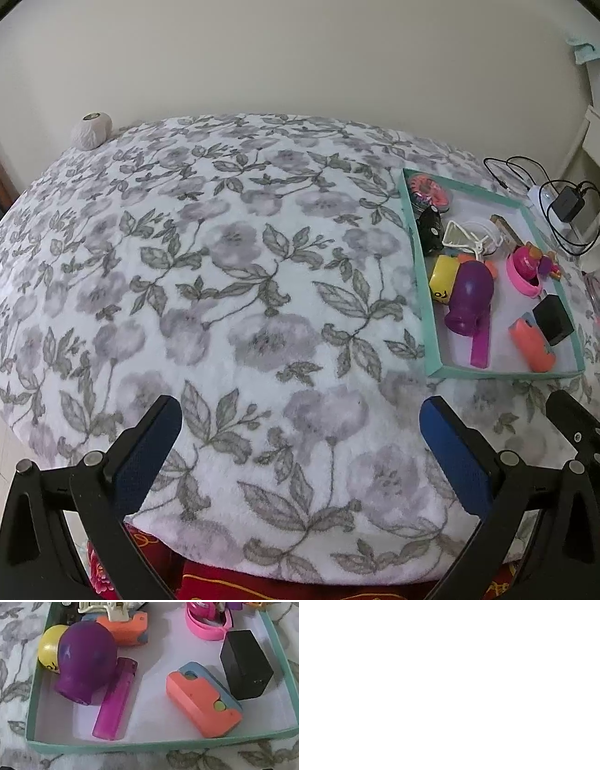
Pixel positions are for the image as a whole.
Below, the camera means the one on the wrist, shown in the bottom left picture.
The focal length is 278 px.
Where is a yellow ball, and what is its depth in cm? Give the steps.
Position in the image: (50, 647)
Edge pixels: (45, 668), (56, 625)
Span in pixels = √((56 − 45)² + (668 − 625)²) = 44 px
Real span ≈ 4.2 cm
Distance = focal length × real span ÷ span in pixels = 278 × 4.2 ÷ 44 = 26.5 cm
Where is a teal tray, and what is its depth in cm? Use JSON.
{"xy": [165, 745], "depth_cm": 21.1}
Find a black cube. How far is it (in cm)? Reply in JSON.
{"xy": [246, 664], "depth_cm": 22.0}
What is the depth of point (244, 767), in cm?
21.6
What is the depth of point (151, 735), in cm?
23.7
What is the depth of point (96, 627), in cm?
23.6
